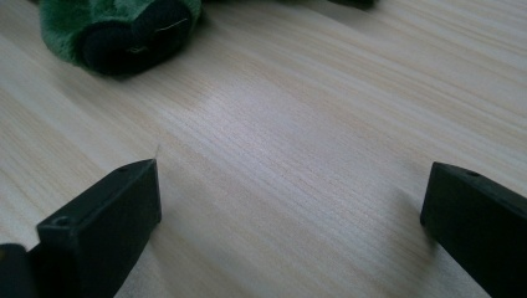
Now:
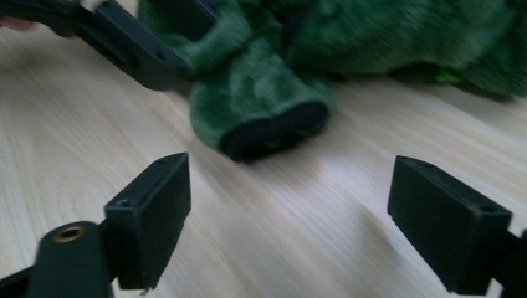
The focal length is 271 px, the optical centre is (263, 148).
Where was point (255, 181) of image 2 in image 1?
[128, 96]
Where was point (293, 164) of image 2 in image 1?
[169, 77]
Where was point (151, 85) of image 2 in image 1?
moved
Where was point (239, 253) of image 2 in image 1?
[108, 163]
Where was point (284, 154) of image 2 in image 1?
[159, 69]
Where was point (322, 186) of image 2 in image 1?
[197, 93]
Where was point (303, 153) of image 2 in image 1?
[180, 66]
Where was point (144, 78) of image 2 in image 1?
moved
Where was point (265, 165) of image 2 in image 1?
[139, 81]
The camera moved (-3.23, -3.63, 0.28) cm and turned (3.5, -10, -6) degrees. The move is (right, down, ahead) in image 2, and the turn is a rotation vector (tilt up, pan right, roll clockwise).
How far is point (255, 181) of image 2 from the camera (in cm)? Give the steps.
In image 1: (128, 96)
Lens distortion: small
Corrected for the turn = (128, 96) rotated by (-3.5, 10, 6) degrees = (189, 105)
Parallax in y = 105 - 181 = -76 px
Pixels from centre = 105 - 148 = -43 px
Depth = (focal length · move down - pixels from centre · move ahead) / parallax = (271 · (-3.63) - (-43) · 0.28) / (-76) = (-983.73 - (-12.04)) / (-76) = -971.69 / (-76) = 12.8 cm
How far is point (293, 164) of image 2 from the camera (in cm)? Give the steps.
In image 1: (169, 77)
Lens distortion: small
Corrected for the turn = (169, 77) rotated by (-3.5, 10, 6) degrees = (227, 90)
Parallax in y = 90 - 164 = -74 px
Pixels from centre = 90 - 148 = -58 px
Depth = (focal length · move down - pixels from centre · move ahead) / parallax = (271 · (-3.63) - (-58) · 0.28) / (-74) = (-983.73 - (-16.24)) / (-74) = -967.49 / (-74) = 13.1 cm
